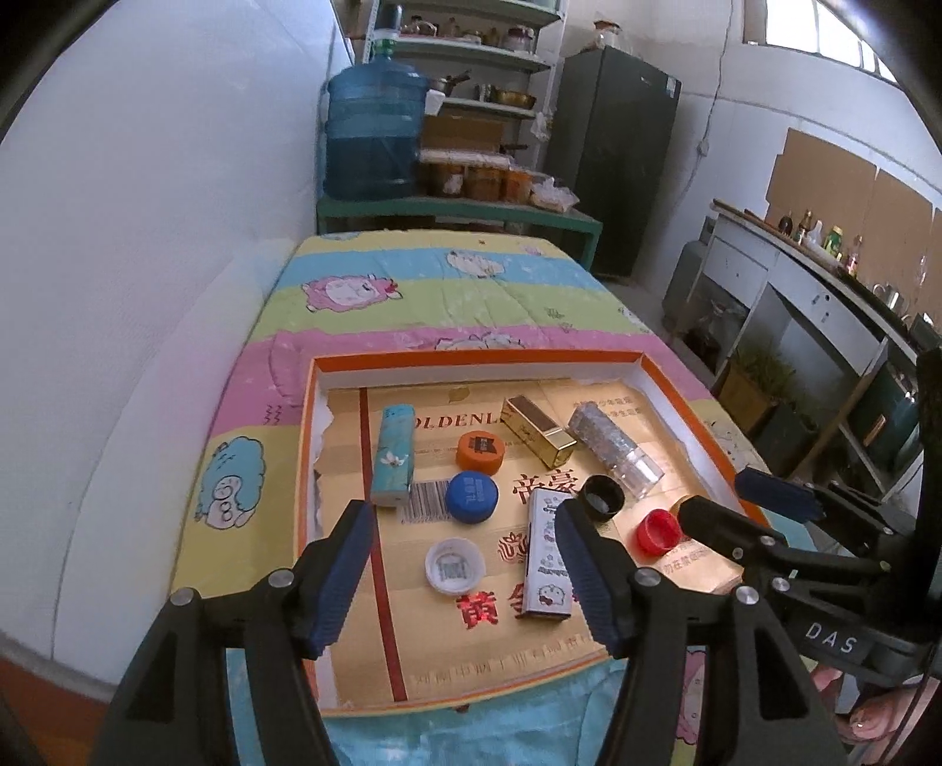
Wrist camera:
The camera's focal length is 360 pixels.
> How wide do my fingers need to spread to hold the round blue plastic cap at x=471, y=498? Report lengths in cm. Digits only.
3.0
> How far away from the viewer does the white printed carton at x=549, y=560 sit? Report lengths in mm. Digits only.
178
